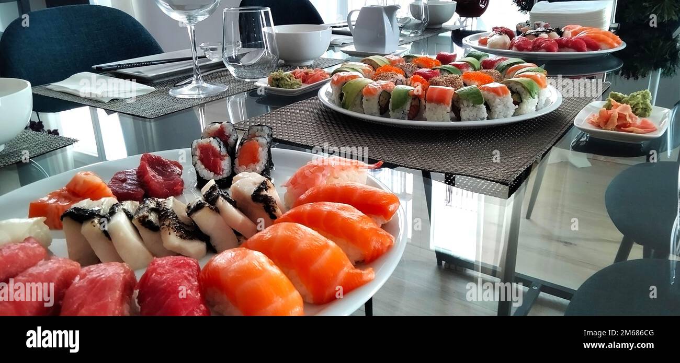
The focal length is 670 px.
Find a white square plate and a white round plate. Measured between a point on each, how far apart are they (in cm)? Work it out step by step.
White square plate: at (620, 136), depth ≈ 69.8 cm
White round plate: at (439, 124), depth ≈ 70.7 cm
Gap in the image plane ≈ 19.0 cm
Depth gap = 70.7 − 69.8 = 0.9 cm
Total distance = √(gap in the image plane² + depth gap²) = √(19.0² + 0.9²) = 19.0 cm
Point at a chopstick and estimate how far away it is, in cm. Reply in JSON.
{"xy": [140, 63], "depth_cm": 103.0}
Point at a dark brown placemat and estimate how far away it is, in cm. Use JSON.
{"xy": [426, 143], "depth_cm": 70.3}
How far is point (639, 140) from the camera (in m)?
0.69
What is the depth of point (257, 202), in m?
0.55
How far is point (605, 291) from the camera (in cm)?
50.0
